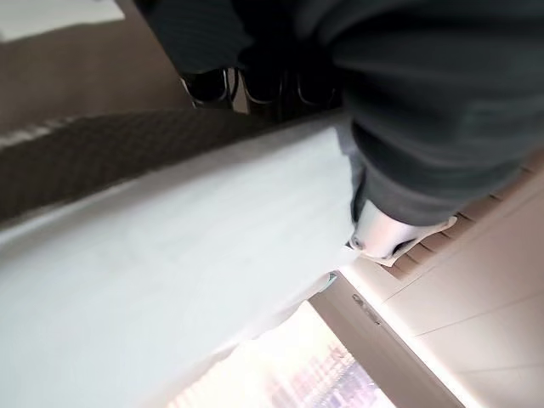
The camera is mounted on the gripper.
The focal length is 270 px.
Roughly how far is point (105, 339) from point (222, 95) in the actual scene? 4.0 inches.
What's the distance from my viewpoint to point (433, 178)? 3.2 inches.
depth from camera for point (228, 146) 3.4 inches.
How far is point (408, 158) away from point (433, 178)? 0.4 inches.
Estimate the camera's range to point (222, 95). 4.5 inches.
